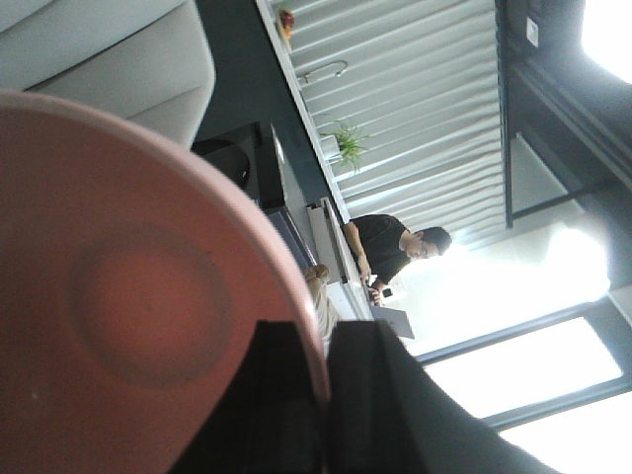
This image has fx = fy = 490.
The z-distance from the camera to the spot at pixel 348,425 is 8 centimeters.
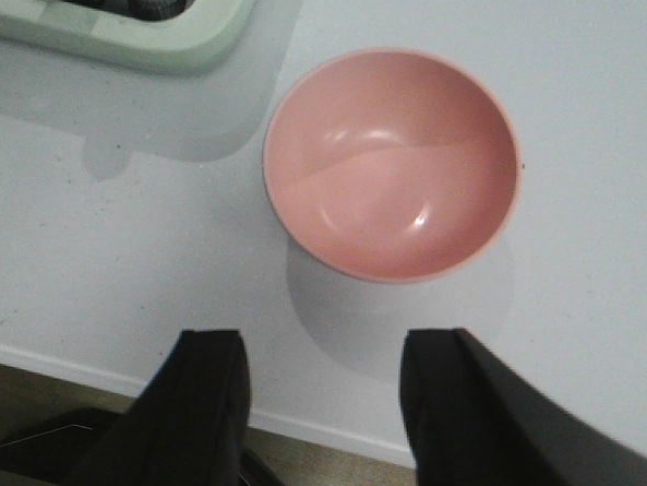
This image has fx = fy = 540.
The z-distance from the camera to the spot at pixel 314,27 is 37 centimeters.
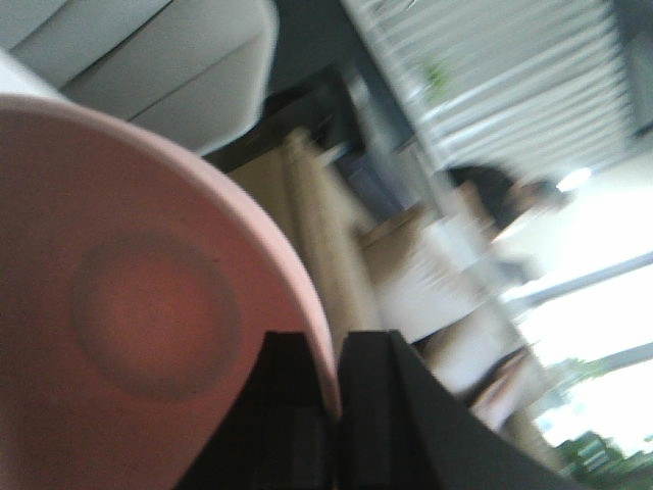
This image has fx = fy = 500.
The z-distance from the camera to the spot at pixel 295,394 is 9 centimeters.
